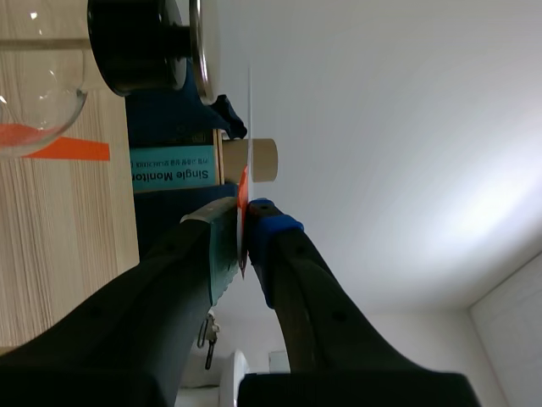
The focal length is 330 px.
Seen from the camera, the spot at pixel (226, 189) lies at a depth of 54 cm.
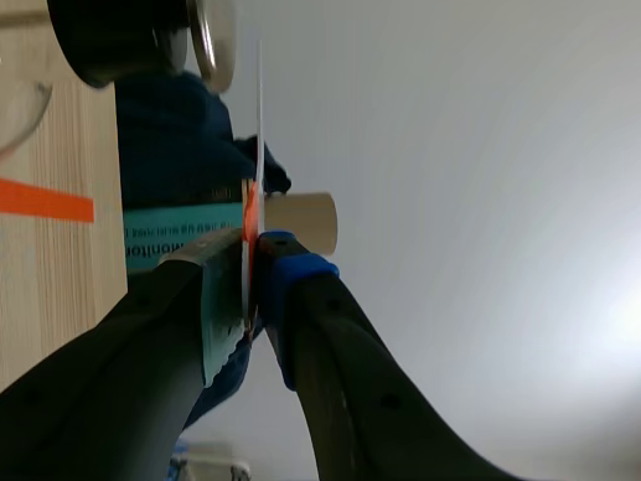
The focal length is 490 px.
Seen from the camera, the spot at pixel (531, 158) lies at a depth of 102 cm.
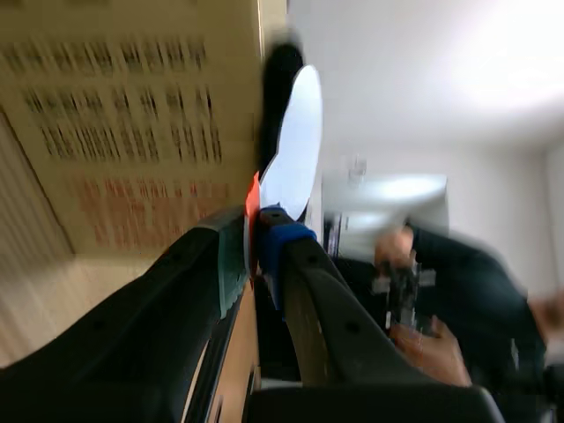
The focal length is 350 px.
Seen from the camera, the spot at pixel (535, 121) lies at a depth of 187 cm.
